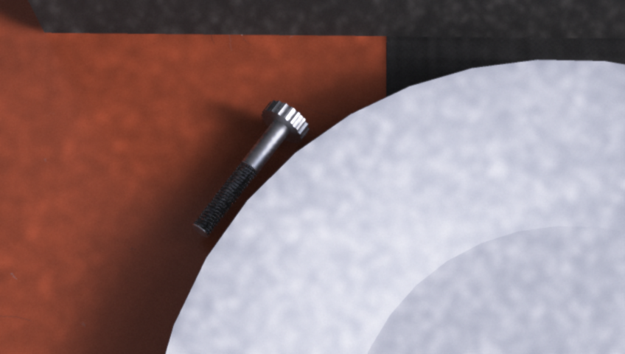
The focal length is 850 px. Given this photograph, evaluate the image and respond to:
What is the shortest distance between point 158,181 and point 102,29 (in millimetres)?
57

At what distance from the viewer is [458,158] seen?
23.9 cm

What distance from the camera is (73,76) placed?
26.7 centimetres

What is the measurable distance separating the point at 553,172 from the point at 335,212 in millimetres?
63

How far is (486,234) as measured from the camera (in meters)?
0.236

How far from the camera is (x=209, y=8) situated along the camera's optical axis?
26.0 centimetres

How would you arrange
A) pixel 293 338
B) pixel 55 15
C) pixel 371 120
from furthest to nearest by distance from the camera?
pixel 55 15, pixel 371 120, pixel 293 338

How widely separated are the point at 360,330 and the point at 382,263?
19 millimetres

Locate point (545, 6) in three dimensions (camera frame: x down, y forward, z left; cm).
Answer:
(-5.1, 25.5, -7.0)

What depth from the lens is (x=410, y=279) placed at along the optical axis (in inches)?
9.08

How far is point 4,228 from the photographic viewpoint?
0.802 feet

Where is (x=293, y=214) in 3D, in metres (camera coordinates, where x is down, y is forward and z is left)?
(0.010, 0.229, 0.005)

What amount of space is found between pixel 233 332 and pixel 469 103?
93mm

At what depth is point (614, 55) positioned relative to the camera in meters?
0.267

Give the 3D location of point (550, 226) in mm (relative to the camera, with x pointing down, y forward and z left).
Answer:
(14, 237, -67)

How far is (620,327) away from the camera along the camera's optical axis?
0.225 metres

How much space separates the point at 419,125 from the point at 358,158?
0.067 ft

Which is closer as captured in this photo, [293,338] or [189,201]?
[293,338]

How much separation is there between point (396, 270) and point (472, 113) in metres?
0.051

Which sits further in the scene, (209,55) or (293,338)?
(209,55)

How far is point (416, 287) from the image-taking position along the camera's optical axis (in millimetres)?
230

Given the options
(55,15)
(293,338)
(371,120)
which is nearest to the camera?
(293,338)

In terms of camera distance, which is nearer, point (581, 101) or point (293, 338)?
point (293, 338)
